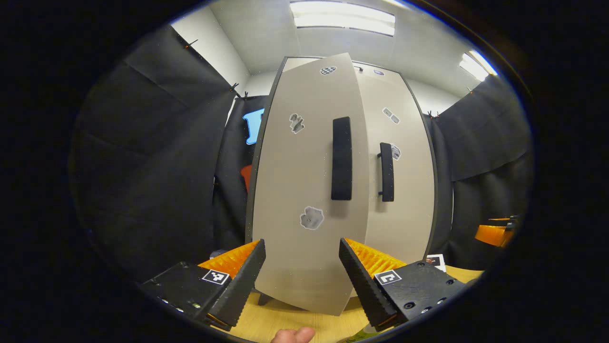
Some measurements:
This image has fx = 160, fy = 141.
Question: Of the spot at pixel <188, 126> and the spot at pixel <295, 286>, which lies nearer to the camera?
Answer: spot at pixel <295, 286>

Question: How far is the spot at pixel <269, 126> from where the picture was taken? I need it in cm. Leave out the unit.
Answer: 38.8

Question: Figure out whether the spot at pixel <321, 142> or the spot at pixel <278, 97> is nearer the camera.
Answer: spot at pixel <321, 142>

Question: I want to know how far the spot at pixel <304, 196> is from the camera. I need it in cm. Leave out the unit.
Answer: 30.3

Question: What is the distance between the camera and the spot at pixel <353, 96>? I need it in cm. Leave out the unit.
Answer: 28.9

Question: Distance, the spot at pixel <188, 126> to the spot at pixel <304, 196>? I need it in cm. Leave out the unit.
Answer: 77.2

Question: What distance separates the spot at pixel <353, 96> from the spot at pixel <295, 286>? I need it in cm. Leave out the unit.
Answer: 50.3

